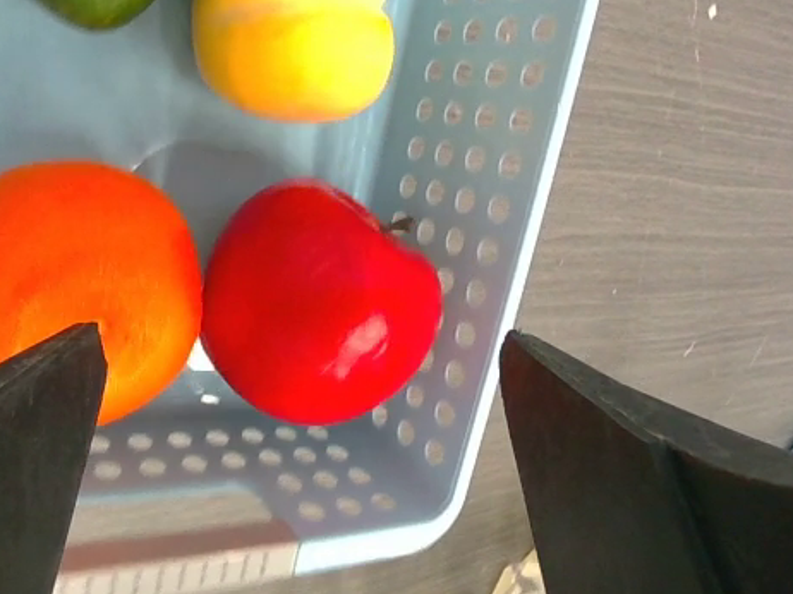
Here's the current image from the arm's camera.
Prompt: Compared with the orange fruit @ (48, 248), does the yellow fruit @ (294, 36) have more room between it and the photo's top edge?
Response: No

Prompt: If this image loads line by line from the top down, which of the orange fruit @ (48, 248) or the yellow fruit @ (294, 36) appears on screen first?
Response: The yellow fruit

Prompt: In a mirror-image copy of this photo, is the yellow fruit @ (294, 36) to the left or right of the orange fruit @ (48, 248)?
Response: Left

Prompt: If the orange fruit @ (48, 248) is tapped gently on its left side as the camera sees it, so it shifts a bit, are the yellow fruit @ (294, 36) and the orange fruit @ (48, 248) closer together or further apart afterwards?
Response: Closer together

